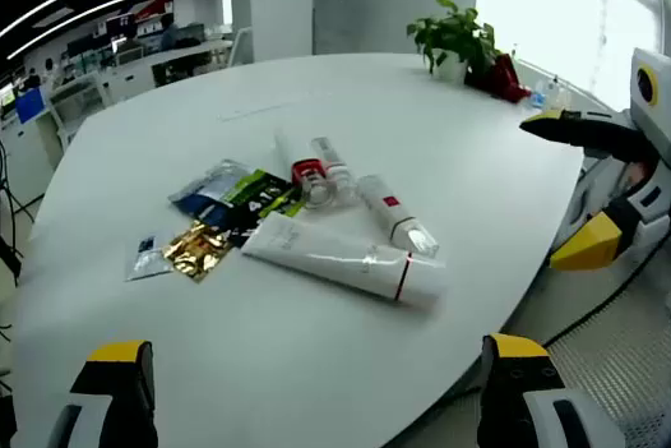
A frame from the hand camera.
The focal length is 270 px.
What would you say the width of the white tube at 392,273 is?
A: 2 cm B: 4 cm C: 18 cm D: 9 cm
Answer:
B: 4 cm
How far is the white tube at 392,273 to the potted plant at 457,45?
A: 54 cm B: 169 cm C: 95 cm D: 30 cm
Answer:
C: 95 cm
